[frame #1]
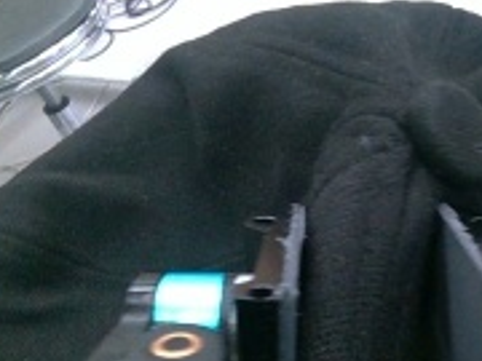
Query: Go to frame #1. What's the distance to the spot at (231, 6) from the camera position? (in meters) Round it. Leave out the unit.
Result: 1.94
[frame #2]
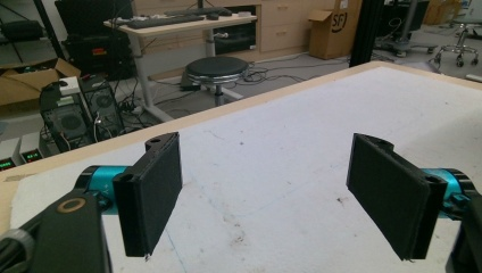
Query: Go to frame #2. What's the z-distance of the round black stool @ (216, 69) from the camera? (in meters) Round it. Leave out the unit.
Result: 1.17
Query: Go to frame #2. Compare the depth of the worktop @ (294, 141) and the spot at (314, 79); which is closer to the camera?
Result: worktop @ (294, 141)
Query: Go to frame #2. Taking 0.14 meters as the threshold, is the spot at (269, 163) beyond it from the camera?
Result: Yes
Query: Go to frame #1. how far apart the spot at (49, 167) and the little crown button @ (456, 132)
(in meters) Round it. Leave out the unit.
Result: 0.12
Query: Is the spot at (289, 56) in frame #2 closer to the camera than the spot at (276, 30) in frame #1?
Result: No
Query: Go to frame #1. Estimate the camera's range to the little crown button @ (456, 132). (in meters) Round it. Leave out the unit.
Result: 0.12
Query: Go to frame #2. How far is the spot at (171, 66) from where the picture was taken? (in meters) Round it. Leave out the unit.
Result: 1.85
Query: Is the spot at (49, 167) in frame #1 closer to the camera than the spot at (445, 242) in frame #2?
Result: Yes
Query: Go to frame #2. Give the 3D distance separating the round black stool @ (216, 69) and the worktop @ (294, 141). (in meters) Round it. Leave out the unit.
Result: 0.89
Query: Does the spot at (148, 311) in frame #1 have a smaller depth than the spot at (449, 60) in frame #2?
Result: Yes
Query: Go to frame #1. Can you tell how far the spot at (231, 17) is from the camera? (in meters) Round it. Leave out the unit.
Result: 1.89
